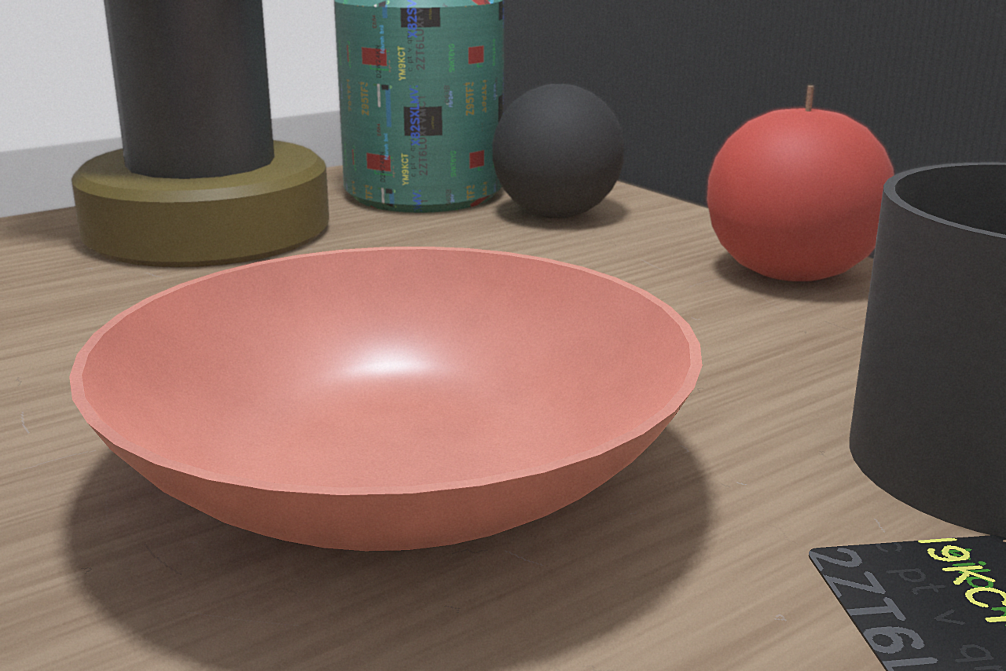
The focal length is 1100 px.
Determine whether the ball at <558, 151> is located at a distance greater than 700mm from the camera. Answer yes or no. no
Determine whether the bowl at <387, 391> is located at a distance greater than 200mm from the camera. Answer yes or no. yes
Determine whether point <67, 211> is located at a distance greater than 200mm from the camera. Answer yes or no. yes
